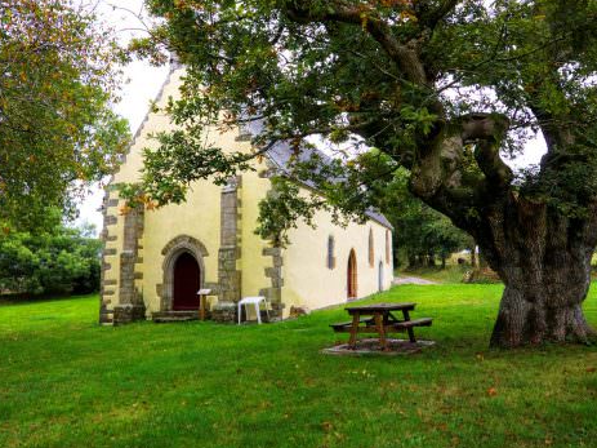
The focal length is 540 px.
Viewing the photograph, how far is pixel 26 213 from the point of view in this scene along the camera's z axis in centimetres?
1403

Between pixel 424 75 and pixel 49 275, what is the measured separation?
3032 centimetres

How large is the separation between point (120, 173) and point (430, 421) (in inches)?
671

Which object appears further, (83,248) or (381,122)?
(83,248)

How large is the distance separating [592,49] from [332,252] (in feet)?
52.7

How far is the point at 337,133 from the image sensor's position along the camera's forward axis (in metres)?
8.55

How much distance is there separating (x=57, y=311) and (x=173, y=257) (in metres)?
9.86

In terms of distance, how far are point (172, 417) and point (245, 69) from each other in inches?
232

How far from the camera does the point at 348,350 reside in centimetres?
1104

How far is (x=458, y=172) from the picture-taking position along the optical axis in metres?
9.97

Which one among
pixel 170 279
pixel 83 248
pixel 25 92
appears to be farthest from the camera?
pixel 83 248

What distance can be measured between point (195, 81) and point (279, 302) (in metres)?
9.31

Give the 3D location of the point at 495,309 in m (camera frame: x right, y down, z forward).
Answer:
(6.07, 2.59, 17.14)

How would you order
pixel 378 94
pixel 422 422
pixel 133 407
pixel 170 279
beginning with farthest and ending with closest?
pixel 170 279 > pixel 378 94 > pixel 133 407 > pixel 422 422

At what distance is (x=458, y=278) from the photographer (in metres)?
40.3

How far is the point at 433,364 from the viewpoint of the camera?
9234 mm

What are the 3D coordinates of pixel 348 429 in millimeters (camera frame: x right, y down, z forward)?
(548, 2249, 6171)

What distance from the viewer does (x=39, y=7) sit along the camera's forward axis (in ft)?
40.3

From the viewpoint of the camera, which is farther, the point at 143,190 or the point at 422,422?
the point at 143,190

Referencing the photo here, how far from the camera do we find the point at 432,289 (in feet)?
97.2

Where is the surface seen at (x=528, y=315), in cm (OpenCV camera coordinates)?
(415, 164, 1011)

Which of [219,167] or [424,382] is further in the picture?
[219,167]

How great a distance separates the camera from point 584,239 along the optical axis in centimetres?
1028
